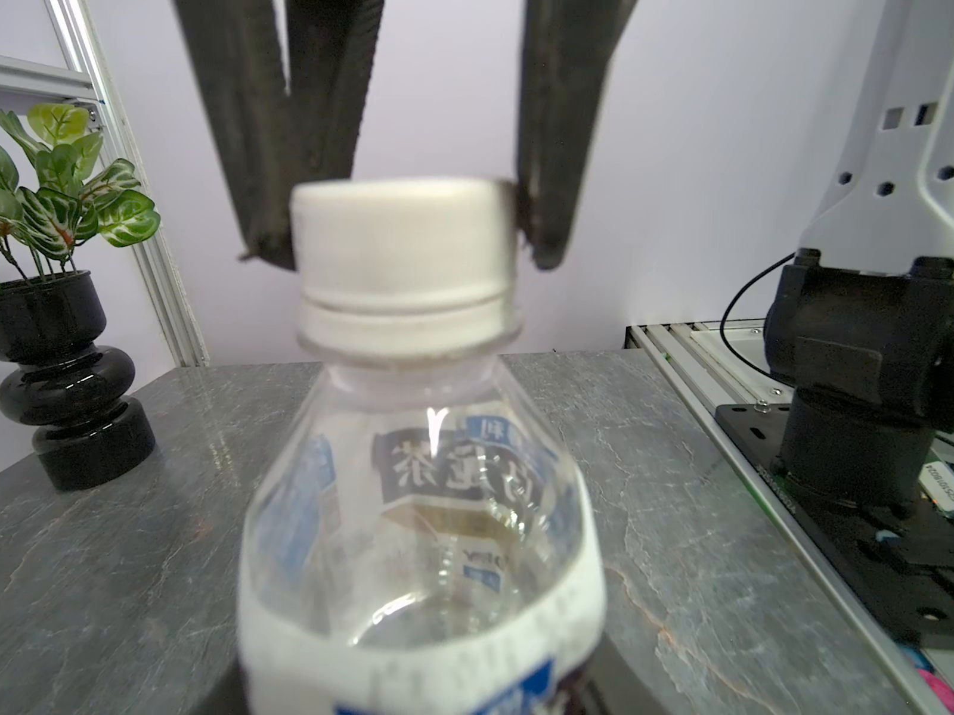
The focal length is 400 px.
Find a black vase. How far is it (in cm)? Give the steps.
Pixel: (39, 323)
Edges: (24, 281), (104, 481)
Apparent size = √((104 − 24)² + (481 − 281)²) = 215 px
True size ≈ 17.9 cm
Depth = focal length × true size ÷ apparent size = 400 × 17.9 ÷ 215 = 33.3 cm
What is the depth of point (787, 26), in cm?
43.2
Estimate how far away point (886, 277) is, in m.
0.192
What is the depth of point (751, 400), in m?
0.372
